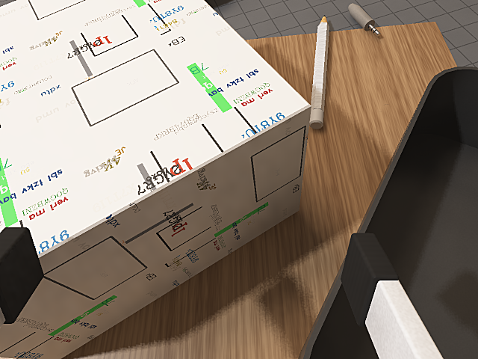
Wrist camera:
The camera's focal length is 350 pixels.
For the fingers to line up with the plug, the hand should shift 13 cm right.
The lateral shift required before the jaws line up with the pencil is 8 cm right.
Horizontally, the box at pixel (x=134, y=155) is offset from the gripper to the left.
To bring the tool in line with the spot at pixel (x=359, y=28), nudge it right.
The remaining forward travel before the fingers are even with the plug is 24 cm.
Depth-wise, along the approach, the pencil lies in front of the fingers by 18 cm.
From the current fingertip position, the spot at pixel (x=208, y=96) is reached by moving 0 cm right, 4 cm up and 6 cm forward.
